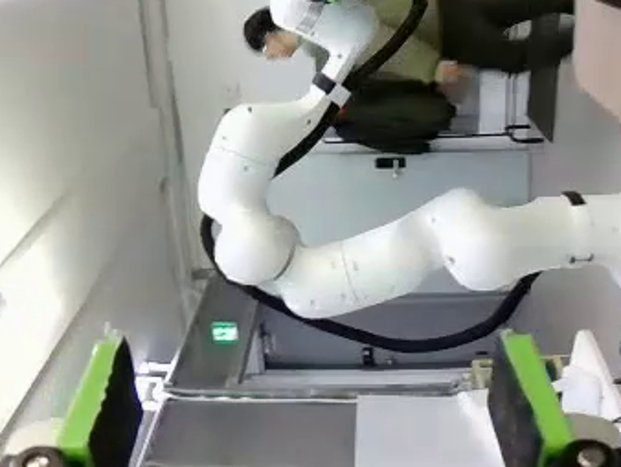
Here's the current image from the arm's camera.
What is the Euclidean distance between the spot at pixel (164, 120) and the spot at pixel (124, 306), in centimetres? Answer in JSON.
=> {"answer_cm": 131.1}
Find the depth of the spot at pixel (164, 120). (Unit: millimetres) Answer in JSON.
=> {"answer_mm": 4313}
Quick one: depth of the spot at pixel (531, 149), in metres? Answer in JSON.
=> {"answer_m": 4.209}
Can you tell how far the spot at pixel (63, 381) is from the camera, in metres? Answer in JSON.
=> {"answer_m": 2.951}
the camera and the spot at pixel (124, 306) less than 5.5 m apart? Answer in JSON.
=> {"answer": true}
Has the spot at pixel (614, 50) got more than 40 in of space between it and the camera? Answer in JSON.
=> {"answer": false}
